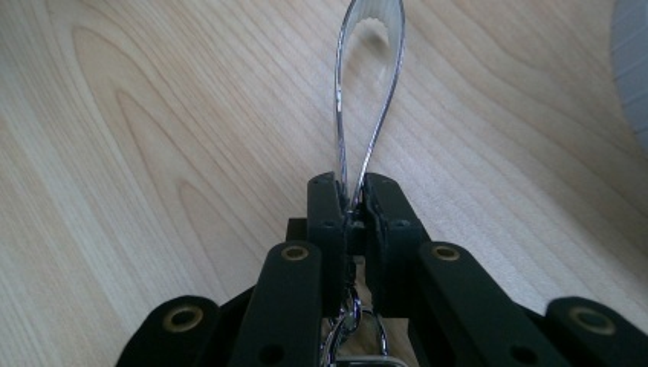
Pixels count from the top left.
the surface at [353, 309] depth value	0.089 m
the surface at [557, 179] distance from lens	0.113 m
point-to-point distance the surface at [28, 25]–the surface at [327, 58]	0.135 m
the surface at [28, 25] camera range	0.147 m
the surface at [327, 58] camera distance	0.129 m
